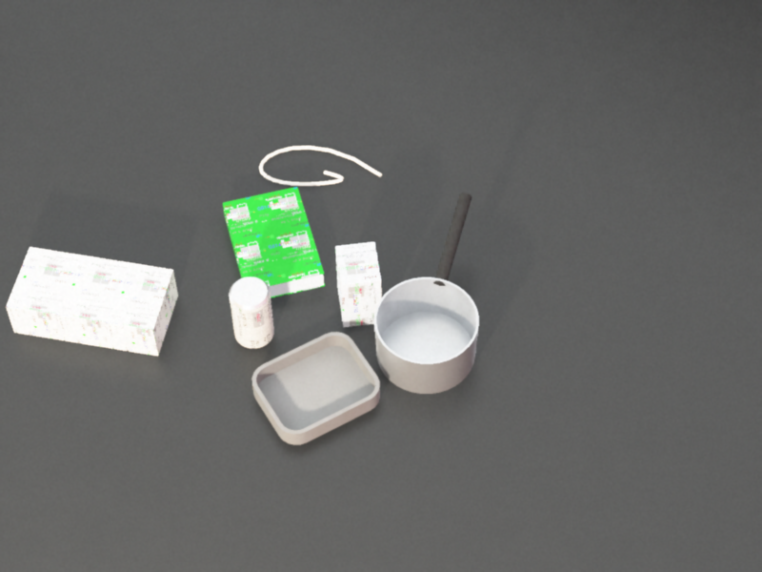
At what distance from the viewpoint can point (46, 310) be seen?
9.217ft

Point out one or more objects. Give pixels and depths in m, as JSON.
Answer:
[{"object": "can", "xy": [251, 312], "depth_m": 2.762}]

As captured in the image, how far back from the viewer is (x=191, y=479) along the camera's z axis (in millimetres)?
2710

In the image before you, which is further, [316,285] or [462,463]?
[316,285]

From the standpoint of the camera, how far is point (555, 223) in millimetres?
2999

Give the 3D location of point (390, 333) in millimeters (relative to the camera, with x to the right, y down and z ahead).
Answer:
(15, 79, 2863)

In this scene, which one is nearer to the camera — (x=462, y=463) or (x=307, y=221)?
(x=462, y=463)

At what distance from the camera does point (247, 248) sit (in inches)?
115.35

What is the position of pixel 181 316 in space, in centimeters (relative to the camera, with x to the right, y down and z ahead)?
(-33.9, 5.3, 289.2)

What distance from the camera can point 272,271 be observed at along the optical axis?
2.901 metres

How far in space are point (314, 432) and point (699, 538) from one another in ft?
2.059

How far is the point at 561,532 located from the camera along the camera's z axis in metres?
2.649

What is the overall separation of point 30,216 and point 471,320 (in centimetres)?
81.8

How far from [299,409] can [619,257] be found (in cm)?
62.6

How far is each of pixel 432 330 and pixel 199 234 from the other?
456 millimetres

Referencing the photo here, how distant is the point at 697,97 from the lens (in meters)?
3.166

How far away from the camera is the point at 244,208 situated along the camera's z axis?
9.779 ft
